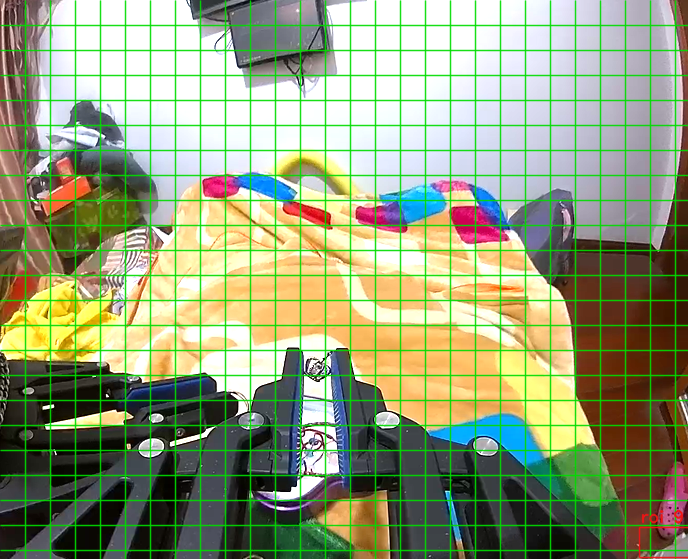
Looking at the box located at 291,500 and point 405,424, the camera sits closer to point 405,424.
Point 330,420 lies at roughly 0.23 meters from the camera.
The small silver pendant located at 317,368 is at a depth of 0.16 meters.
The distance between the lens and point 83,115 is 1.17 meters.
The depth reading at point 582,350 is 0.93 meters.
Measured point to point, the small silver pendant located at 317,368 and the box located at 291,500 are 0.09 meters apart.
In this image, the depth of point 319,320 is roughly 0.33 meters.
